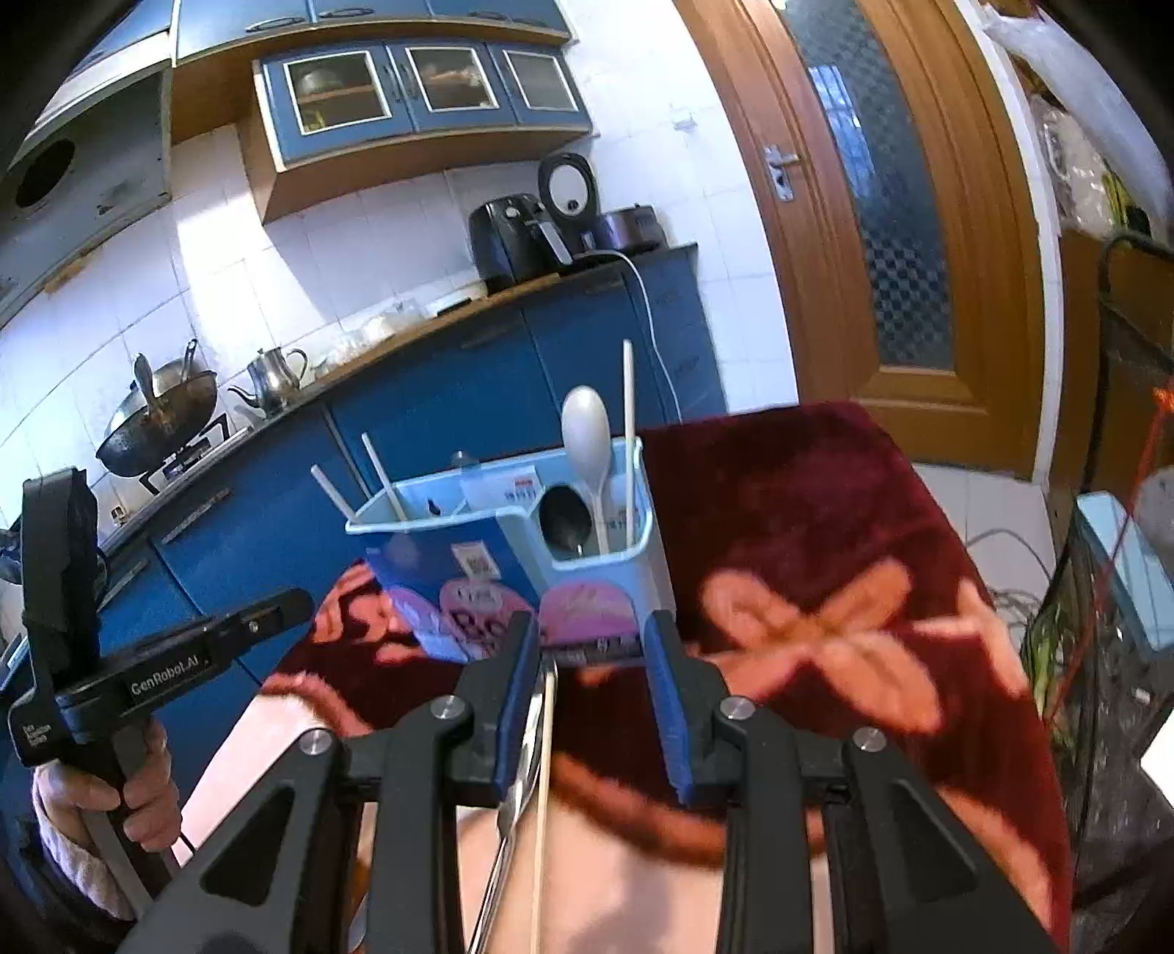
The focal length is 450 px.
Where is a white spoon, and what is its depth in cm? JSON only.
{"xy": [585, 415], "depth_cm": 24.6}
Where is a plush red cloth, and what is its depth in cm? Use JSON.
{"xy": [808, 548], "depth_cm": 27.8}
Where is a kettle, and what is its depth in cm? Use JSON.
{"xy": [275, 382], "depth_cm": 87.3}
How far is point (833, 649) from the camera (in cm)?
20.6
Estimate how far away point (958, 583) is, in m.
0.21
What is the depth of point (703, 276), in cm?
135.9
